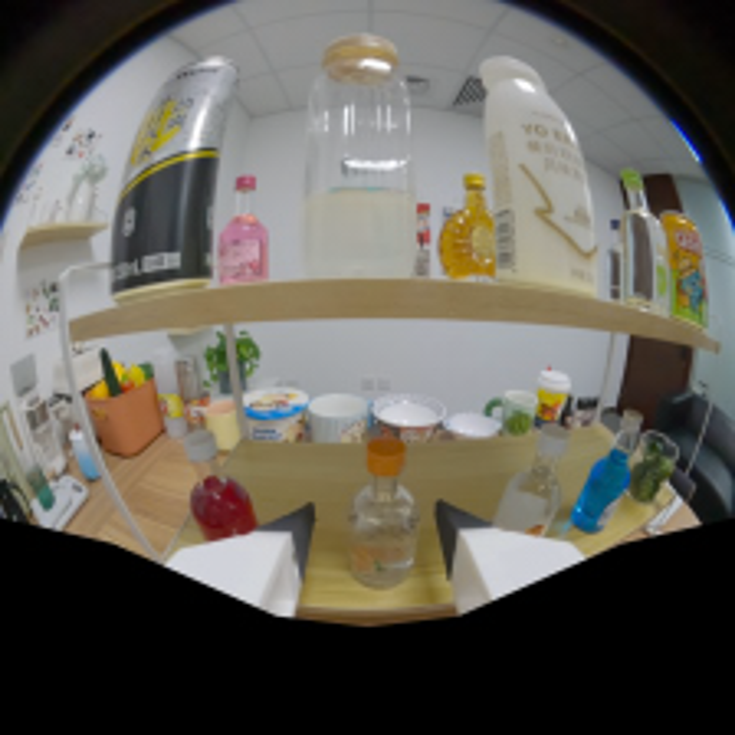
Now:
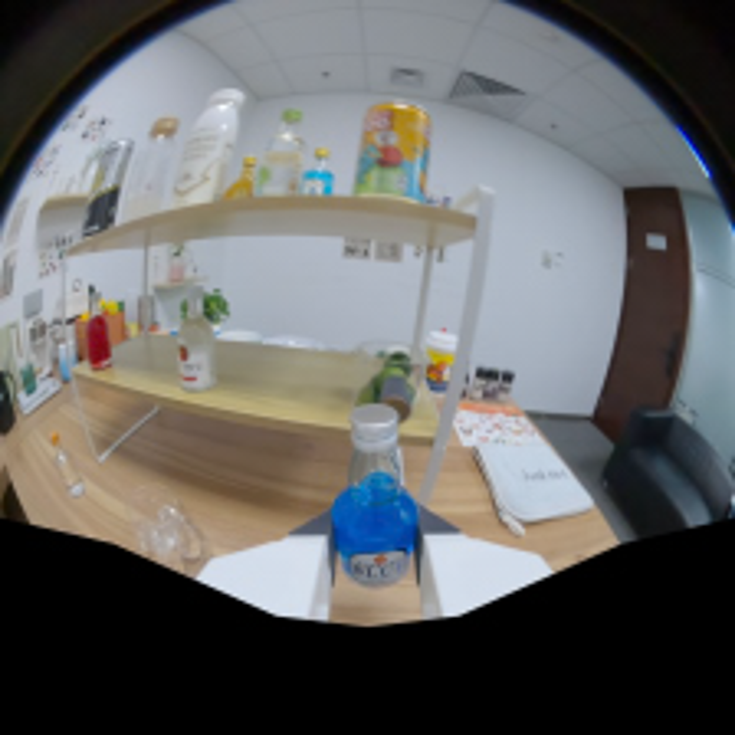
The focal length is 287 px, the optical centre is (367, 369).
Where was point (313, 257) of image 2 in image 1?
hidden
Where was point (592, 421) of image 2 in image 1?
[617, 411]
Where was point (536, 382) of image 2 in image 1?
hidden
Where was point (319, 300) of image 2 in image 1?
[348, 330]
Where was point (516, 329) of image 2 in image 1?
[544, 336]
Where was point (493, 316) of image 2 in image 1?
[522, 326]
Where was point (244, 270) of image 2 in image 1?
hidden
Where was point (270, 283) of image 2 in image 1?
hidden
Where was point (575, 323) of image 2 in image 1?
hidden
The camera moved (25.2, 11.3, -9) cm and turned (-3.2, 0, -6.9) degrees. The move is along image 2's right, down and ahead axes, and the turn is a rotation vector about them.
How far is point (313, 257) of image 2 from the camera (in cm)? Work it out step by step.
Same point in image 1: hidden, so can't triangulate
Depth ≈ 189.4 cm
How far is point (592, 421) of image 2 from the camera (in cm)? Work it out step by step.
Same point in image 1: (617, 411)
Lens distortion: too large to triangulate
Depth ≈ 226.3 cm
